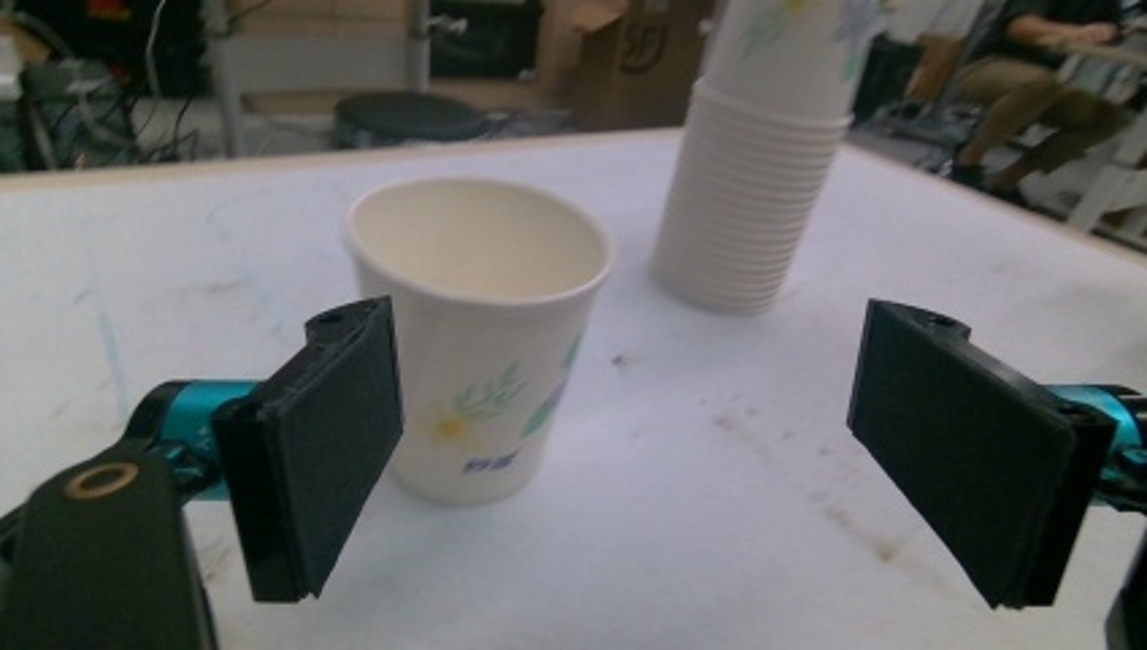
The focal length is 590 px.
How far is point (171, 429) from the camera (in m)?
0.073
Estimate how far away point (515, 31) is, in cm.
253.5
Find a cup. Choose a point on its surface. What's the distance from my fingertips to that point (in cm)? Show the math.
Where the fingertips would meet: pixel (627, 357), depth ≈ 11.2 cm
Cup: pixel (477, 356), depth ≈ 14.3 cm
Forward = object depth - fingertip depth = 14.3 - 11.2 = 3.1 cm
Right of the fingertips ≈ -3.4 cm
Down from the fingertips ≈ 0.2 cm
Total distance = √(forward² + right² + down²) = √(3.1² + (-3.4)² + 0.2²) = 4.6 cm
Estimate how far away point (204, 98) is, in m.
1.724
